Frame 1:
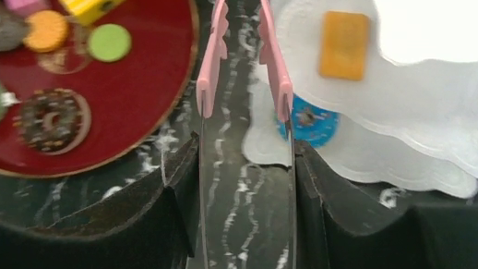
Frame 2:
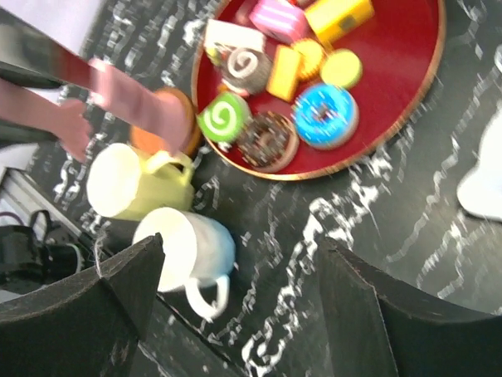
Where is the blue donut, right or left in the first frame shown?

right

